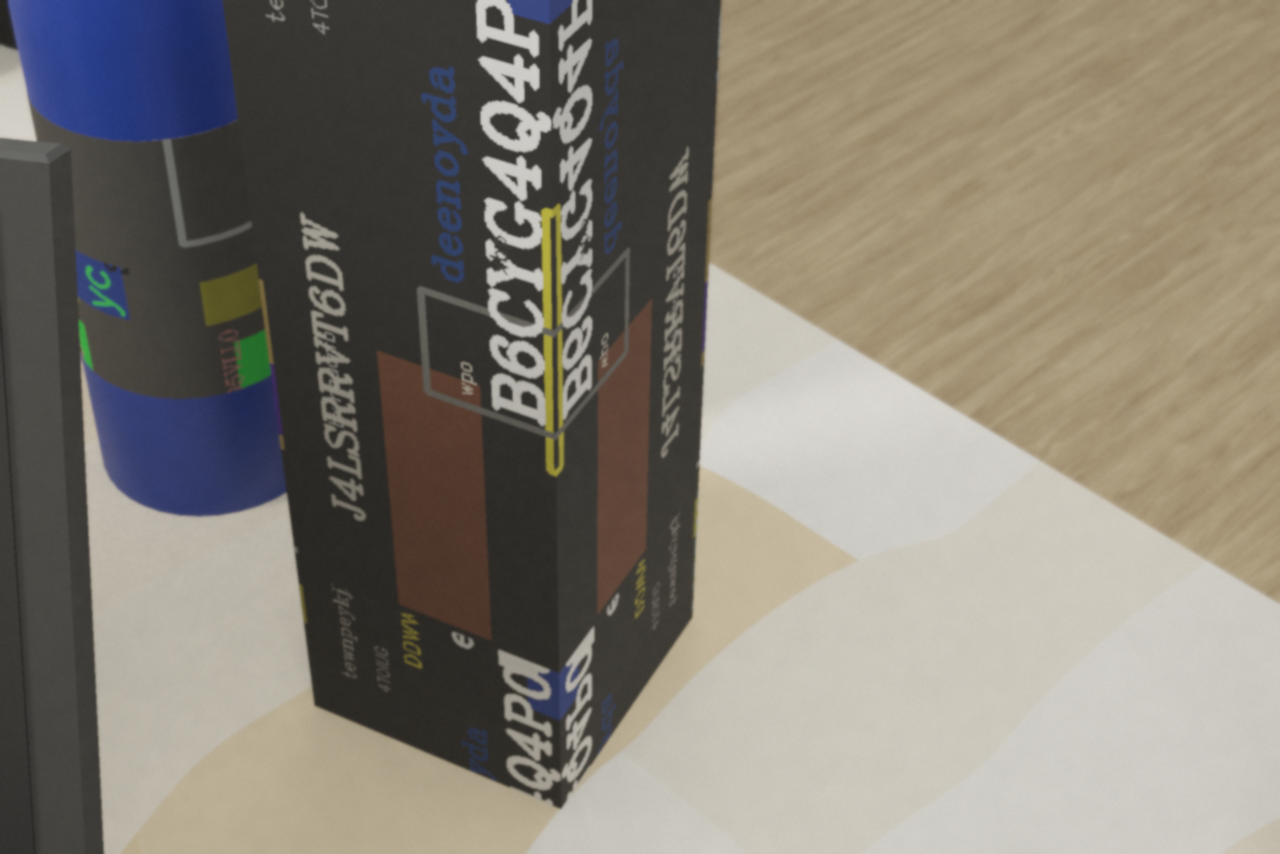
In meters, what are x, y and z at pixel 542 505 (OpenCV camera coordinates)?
(-0.019, 0.015, 0.405)

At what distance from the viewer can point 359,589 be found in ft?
1.477

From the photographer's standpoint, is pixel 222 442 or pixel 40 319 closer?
pixel 40 319

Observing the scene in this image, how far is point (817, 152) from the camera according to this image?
2.180m

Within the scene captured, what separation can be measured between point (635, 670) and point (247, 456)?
120 mm

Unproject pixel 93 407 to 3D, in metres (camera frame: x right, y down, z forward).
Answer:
(-0.141, -0.005, 0.533)

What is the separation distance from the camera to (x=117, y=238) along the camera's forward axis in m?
0.480

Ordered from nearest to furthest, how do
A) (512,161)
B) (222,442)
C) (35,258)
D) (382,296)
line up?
(35,258) → (512,161) → (382,296) → (222,442)

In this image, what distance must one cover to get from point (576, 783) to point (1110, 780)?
12.3cm

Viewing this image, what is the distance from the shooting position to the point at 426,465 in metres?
0.414

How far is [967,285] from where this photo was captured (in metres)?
2.005

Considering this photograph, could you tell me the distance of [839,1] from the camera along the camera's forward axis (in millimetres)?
2427

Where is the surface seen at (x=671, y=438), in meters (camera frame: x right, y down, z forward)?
(0.007, 0.003, 0.453)

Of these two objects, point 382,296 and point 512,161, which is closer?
point 512,161

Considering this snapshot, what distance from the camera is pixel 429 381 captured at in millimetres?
399

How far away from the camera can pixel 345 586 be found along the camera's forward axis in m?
0.452

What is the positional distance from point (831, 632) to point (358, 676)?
11.8 centimetres

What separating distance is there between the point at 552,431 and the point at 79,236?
0.156 metres

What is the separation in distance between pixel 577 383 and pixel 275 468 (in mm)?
166

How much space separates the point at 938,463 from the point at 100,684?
225 mm

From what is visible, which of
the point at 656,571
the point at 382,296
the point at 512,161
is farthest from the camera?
the point at 656,571

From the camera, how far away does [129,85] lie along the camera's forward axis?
17.79 inches
